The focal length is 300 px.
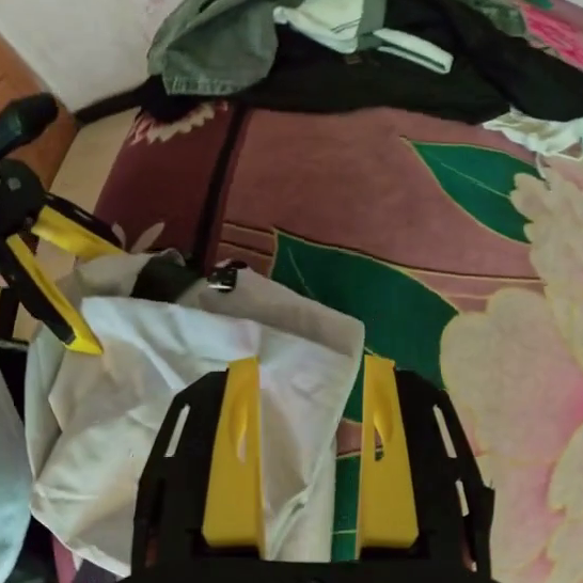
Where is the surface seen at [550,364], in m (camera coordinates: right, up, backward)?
(0.321, -0.071, -0.274)

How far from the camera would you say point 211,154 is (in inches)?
16.46

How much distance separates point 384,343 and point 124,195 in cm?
43.0

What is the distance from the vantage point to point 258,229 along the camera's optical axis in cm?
36.2

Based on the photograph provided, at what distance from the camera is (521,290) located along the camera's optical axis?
309mm

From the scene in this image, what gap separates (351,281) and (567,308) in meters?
0.304

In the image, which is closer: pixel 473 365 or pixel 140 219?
pixel 473 365

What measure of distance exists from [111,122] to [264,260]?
8.452 feet

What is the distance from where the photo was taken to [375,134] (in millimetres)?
404

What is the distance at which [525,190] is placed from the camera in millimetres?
360

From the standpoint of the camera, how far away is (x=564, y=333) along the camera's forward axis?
0.934 feet

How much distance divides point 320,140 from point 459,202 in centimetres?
20.6

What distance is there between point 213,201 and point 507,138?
0.480 m

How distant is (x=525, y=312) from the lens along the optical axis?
300 millimetres

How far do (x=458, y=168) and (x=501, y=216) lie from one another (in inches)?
3.57

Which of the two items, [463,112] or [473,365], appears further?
[463,112]

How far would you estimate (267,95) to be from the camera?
440 mm

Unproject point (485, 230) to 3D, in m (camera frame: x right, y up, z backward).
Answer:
(0.248, 0.092, -0.341)

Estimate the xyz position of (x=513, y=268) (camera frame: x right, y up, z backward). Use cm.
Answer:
(28.0, 4.4, -32.0)

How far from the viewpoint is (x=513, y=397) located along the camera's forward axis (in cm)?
26.7
